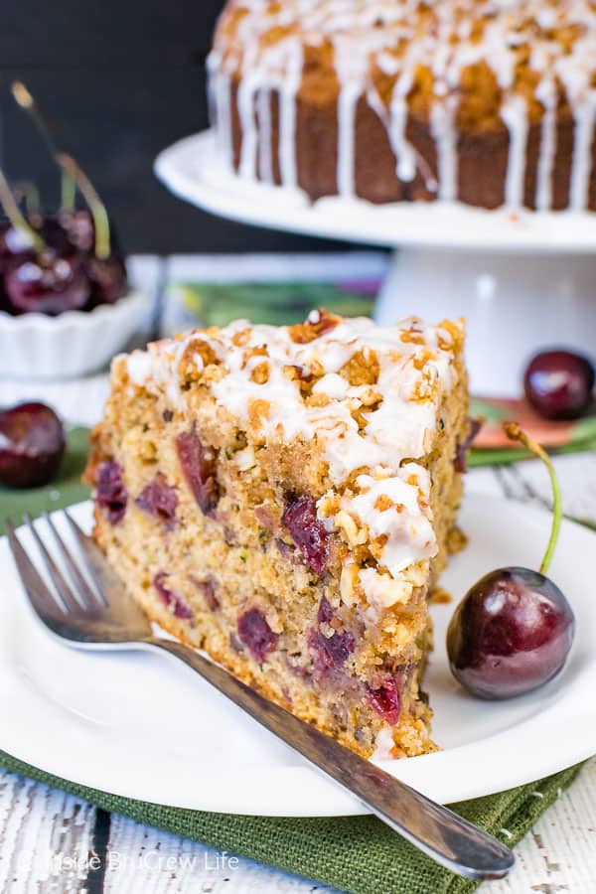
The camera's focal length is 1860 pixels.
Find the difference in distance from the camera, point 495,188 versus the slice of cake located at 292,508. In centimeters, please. 19.4 cm
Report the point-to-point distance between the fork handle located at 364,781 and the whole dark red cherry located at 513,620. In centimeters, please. 5.9 cm
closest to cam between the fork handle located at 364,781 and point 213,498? the fork handle located at 364,781
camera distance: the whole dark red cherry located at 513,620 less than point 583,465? yes
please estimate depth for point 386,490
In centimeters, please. 38.0 cm
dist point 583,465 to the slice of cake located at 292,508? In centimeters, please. 18.8 cm
